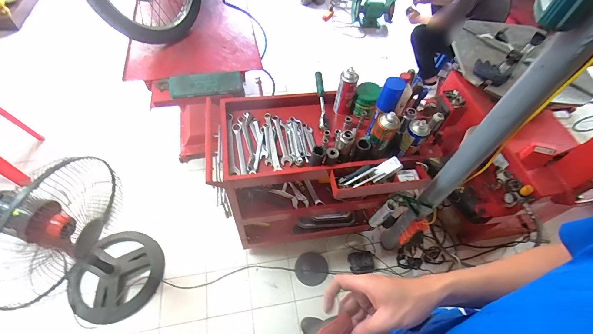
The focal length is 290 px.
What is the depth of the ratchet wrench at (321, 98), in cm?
107.4
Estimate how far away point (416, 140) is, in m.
0.900
